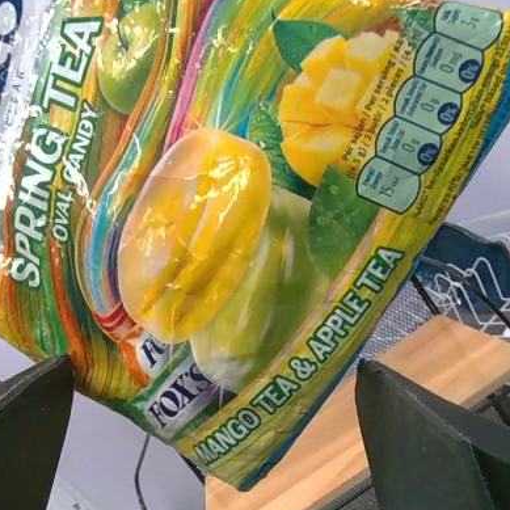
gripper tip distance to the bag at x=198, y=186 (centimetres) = 5.6
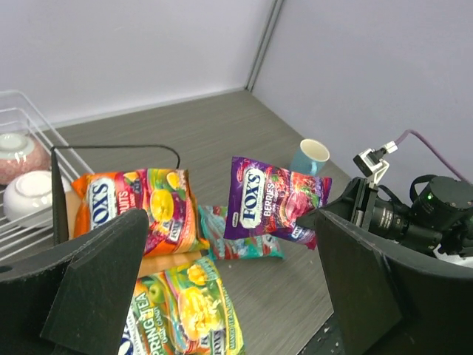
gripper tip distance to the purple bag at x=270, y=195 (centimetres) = 31.2
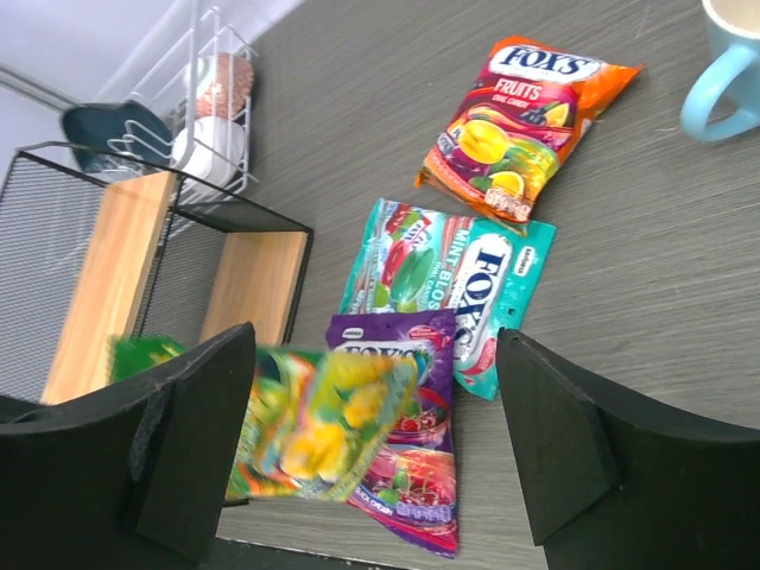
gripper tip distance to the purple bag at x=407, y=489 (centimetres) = 23.0
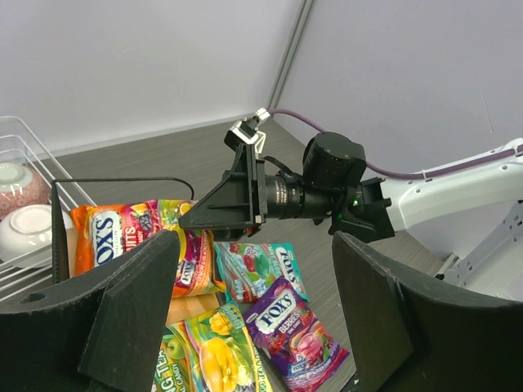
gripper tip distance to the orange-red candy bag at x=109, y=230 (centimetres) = 27.0
